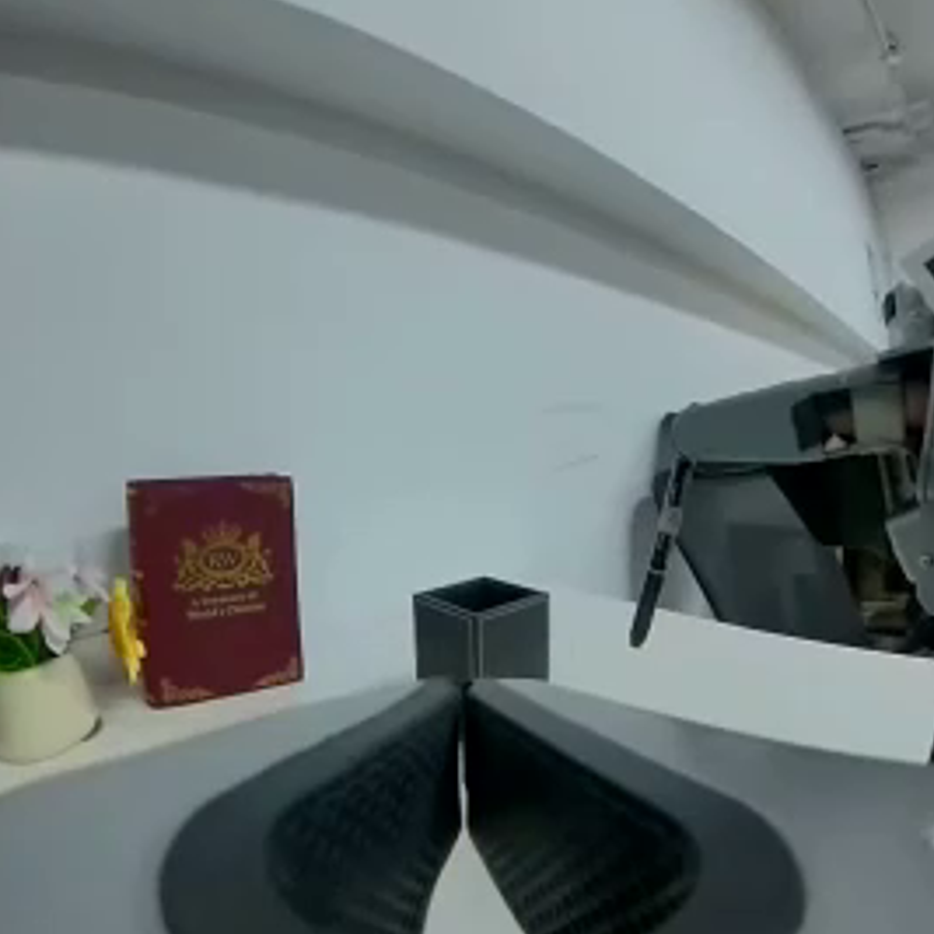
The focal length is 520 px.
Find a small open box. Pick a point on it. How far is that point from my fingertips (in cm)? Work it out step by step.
Where the fingertips would meet: pixel (497, 671), depth ≈ 11.0 cm
Small open box: pixel (477, 631), depth ≈ 39.3 cm
Ahead = object depth − fingertip depth = 39.3 − 11.0 = 28.3 cm
Right of the fingertips ≈ 0.4 cm
Down from the fingertips ≈ 10.4 cm
Straight-line distance = √(ahead² + right² + down²) = √(28.3² + 0.4² + 10.4²) = 30.2 cm
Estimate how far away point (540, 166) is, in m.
0.865
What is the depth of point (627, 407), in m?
1.125
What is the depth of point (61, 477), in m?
0.454
